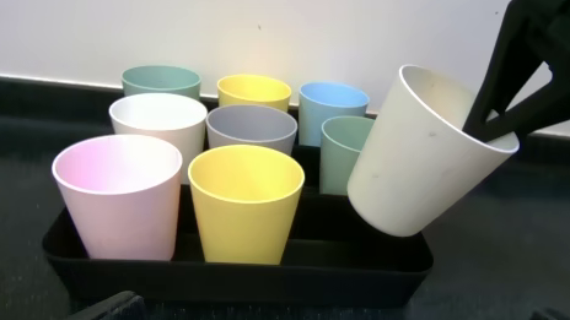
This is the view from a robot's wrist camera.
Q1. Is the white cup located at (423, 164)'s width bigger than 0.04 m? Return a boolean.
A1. true

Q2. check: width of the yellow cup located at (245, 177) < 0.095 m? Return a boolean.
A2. true

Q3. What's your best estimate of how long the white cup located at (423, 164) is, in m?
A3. 0.099 m

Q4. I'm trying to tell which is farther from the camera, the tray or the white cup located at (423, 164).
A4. the tray

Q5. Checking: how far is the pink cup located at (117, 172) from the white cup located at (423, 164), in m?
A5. 0.213 m

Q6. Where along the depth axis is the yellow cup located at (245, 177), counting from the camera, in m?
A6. 0.304 m

